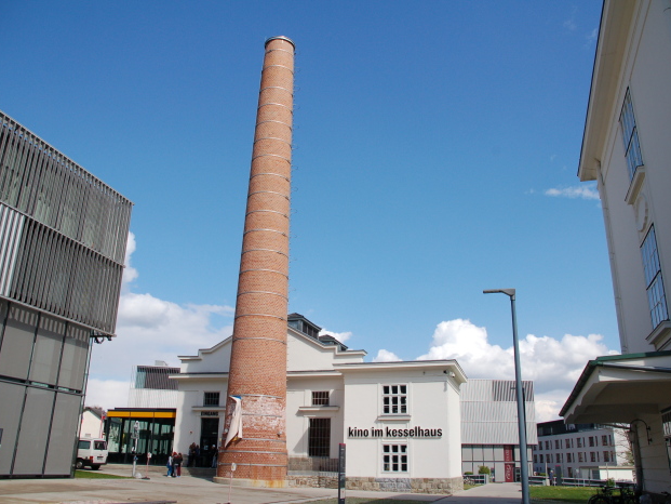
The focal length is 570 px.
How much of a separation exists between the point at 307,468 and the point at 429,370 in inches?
339

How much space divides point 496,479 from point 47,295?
43360 millimetres

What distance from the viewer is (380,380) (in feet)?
94.6

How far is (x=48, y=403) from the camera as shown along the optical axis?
73.5 ft

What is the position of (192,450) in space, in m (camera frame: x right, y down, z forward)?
(-8.05, 11.19, 31.99)

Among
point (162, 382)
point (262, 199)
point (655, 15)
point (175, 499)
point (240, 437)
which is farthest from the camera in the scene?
point (162, 382)

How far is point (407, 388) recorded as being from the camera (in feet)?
92.9

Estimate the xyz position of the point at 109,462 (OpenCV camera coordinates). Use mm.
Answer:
(-14776, 13749, 37076)

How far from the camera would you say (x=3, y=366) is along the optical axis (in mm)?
20230

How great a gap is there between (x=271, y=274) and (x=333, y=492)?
1014 cm

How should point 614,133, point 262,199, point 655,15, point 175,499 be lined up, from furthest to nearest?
point 262,199
point 614,133
point 175,499
point 655,15

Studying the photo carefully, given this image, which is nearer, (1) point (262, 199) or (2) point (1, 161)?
(2) point (1, 161)

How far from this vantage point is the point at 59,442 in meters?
22.8

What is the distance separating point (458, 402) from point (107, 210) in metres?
21.4

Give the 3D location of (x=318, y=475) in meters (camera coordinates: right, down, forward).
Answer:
(-0.85, 10.93, 27.75)

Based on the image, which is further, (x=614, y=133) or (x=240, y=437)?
(x=240, y=437)

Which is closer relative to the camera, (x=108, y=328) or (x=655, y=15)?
(x=655, y=15)

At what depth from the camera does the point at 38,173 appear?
22104 millimetres

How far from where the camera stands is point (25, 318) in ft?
70.1

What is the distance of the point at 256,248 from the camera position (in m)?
27.6

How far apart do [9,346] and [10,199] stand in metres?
5.33

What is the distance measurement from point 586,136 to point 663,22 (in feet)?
33.0

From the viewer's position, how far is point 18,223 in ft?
68.4
